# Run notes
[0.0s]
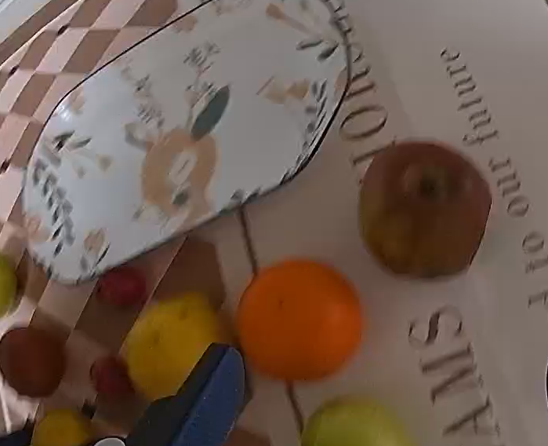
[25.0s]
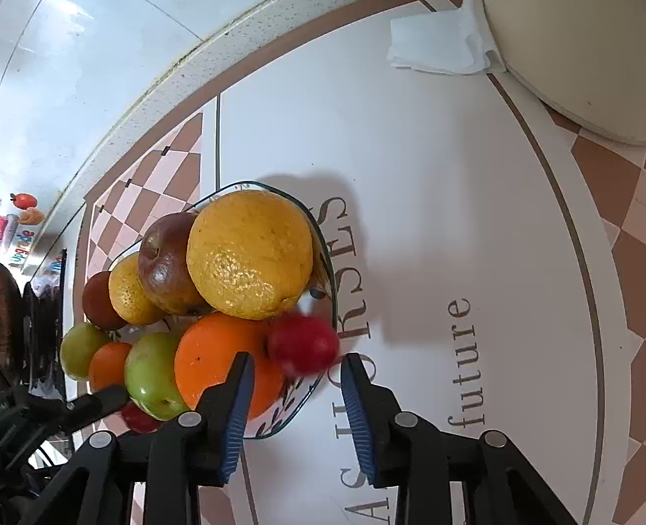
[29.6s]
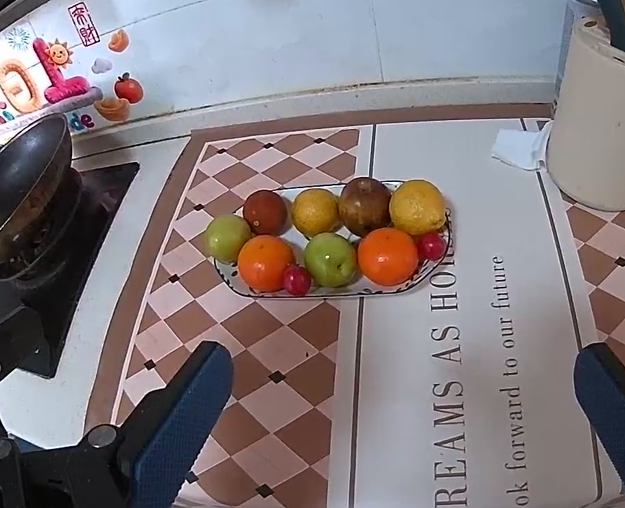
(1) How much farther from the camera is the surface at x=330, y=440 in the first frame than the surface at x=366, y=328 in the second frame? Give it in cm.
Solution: 4.3cm
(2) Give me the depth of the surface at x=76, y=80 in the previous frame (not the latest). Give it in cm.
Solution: 21.7cm
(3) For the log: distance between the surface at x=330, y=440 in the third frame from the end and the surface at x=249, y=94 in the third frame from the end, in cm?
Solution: 21.1cm
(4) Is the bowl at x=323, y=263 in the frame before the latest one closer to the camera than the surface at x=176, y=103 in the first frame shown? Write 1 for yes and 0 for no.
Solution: 1
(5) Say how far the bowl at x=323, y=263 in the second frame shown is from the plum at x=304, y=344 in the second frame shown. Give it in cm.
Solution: 4.0cm
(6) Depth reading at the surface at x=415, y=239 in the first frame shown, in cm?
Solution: 20.1cm
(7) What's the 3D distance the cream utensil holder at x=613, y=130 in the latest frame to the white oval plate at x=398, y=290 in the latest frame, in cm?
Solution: 28.8cm
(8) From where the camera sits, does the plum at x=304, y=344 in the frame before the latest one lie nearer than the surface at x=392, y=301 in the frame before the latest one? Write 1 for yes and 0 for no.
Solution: 1
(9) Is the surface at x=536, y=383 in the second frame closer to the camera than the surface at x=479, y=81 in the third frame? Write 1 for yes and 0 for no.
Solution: 1
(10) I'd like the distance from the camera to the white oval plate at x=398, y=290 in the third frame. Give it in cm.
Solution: 42.0cm
